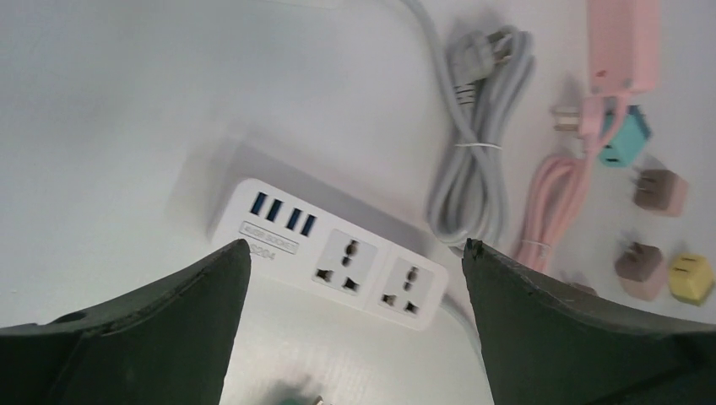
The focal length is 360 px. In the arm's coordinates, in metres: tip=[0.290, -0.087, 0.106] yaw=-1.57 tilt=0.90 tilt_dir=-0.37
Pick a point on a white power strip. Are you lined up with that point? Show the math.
White power strip: pixel (314, 251)
Where the gripper would land if lowered straight down: (308, 227)
Gap right in the picture ~ 0.004 m
Gap up in the picture ~ -0.014 m
Picture right, in the arm's axes = (cos(yaw), sin(yaw)) = (cos(-1.57), sin(-1.57)) = (0.001, -1.000)
Picture up, in the arm's axes = (-sin(yaw), cos(yaw)) = (1.000, 0.001)
Move = gap right * picture right + gap up * picture up = 0.004 * (0.001, -1.000) + (-0.014) * (1.000, 0.001) = (-0.014, -0.004) m
Goal = tip + move = (0.290, -0.087) + (-0.014, -0.004) = (0.276, -0.091) m
Distance to move = sqrt((-0.014)**2 + (-0.004)**2) = 0.015 m
Lined up (within 0.02 m)? 0.015 < 0.02, so yes
